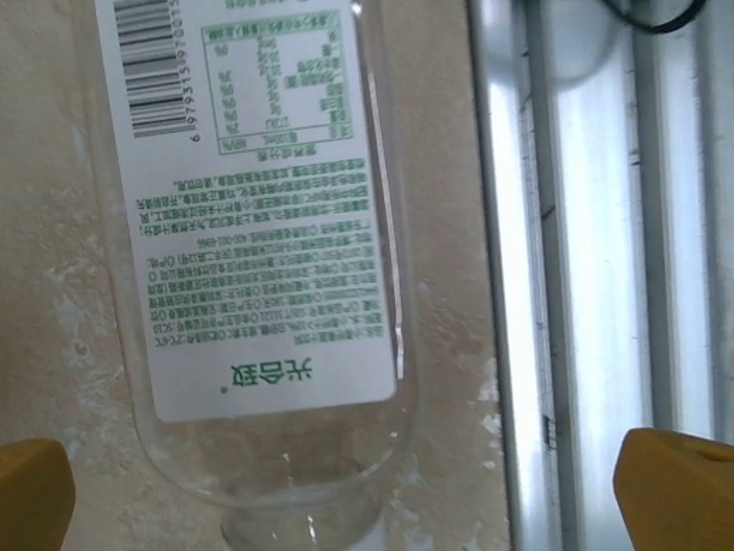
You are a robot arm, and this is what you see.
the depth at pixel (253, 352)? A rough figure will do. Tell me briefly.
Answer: Approximately 12 cm.
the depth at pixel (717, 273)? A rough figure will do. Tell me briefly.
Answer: Approximately 16 cm.
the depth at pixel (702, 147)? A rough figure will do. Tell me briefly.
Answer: Approximately 15 cm.
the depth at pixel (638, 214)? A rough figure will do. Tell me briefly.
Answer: Approximately 16 cm.
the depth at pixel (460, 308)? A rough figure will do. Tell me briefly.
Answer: Approximately 16 cm.
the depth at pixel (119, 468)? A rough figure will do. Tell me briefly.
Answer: Approximately 16 cm.
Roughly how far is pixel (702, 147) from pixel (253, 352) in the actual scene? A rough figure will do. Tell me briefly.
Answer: That's roughly 13 cm.
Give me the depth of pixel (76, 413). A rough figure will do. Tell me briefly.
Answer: It's 16 cm away.
